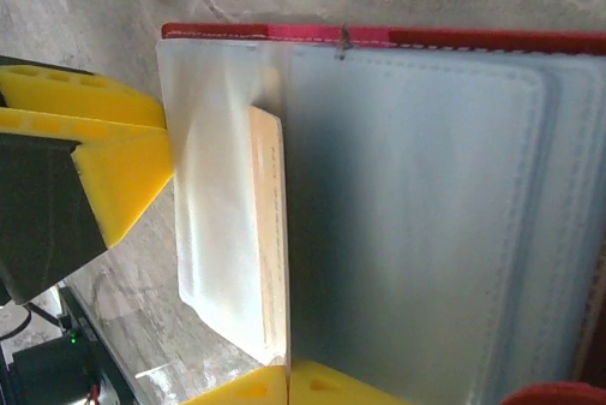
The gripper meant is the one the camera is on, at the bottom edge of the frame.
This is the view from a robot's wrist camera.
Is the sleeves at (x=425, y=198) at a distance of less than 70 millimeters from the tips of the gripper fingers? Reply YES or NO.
YES
